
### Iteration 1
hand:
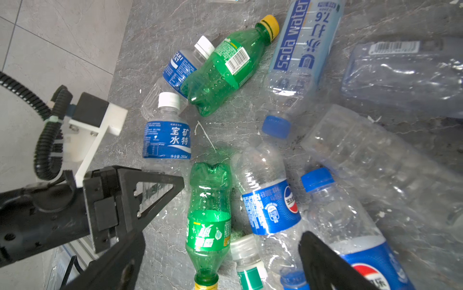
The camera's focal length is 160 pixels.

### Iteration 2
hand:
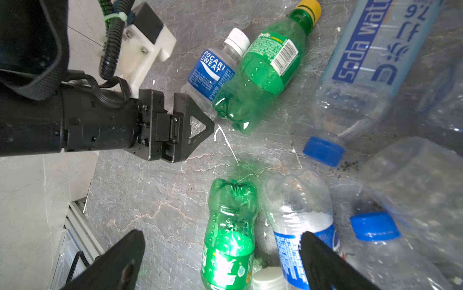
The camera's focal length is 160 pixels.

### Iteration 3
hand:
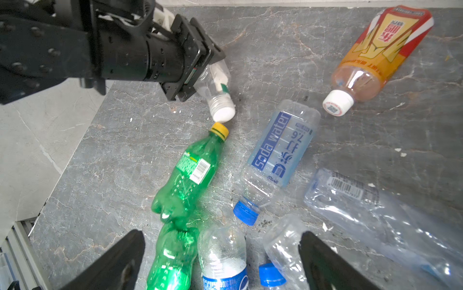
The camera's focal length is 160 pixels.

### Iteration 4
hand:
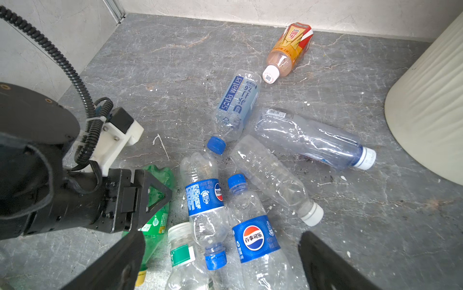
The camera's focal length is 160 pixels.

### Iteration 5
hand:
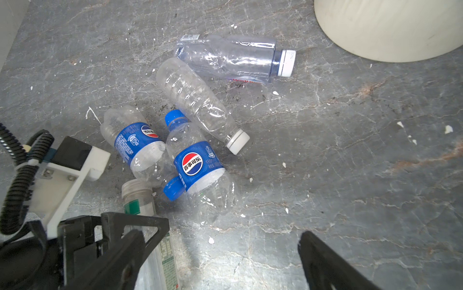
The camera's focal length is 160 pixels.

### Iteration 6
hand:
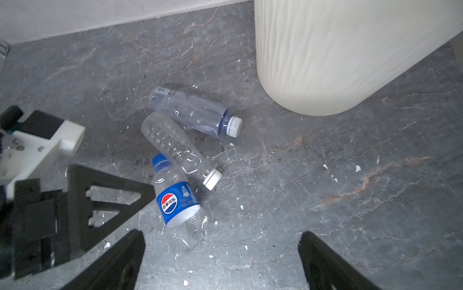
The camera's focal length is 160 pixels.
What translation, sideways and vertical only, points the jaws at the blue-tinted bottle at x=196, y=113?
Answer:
It needs 1.6 inches left and 0.3 inches up.
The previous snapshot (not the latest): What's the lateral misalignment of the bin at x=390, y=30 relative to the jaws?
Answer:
I'd say 8.0 inches right.
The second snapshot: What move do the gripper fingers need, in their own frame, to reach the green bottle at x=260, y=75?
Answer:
Approximately 1.7 inches right, 2.8 inches up and 4.8 inches forward.
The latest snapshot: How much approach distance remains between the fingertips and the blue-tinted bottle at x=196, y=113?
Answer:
Approximately 8.3 inches.
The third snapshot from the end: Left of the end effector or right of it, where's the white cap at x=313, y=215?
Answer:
right
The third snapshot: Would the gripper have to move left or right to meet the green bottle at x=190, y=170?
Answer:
Left, I think.
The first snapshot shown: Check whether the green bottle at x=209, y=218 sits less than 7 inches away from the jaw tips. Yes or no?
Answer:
Yes.
